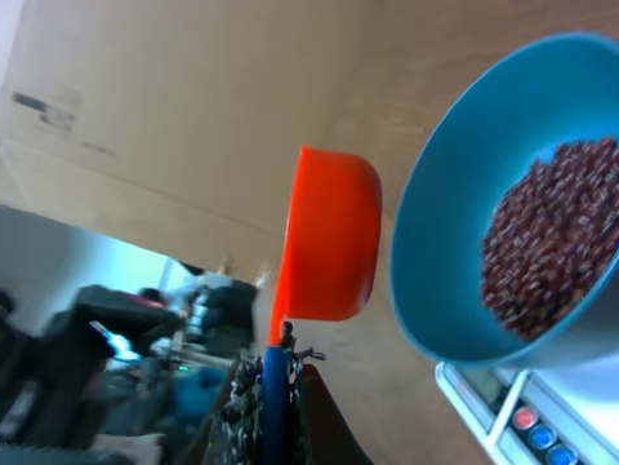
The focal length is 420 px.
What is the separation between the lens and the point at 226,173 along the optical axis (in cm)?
97.8

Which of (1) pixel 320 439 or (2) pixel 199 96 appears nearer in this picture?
(1) pixel 320 439

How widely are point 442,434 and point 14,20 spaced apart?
3.231 feet

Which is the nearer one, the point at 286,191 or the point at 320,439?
the point at 320,439

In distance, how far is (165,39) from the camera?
0.837m

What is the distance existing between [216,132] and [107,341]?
684 mm

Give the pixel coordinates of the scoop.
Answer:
(329, 233)

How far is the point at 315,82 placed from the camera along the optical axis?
934 mm

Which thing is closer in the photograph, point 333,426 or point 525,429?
point 333,426

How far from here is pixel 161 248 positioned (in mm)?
1028

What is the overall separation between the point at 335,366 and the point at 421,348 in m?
0.337

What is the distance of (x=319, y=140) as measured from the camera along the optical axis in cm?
98.8

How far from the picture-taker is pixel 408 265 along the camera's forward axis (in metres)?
0.281

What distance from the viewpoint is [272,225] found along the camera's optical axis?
3.442 ft

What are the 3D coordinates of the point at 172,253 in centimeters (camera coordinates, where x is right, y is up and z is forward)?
(-34.6, -5.3, 103.9)

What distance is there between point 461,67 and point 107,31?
2.272 feet

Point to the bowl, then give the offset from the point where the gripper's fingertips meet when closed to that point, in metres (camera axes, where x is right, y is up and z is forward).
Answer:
[445,258], offset (0.097, 0.017, 0.194)

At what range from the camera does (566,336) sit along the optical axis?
157 mm

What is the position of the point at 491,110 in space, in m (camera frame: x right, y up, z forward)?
(0.112, 0.075, 0.262)
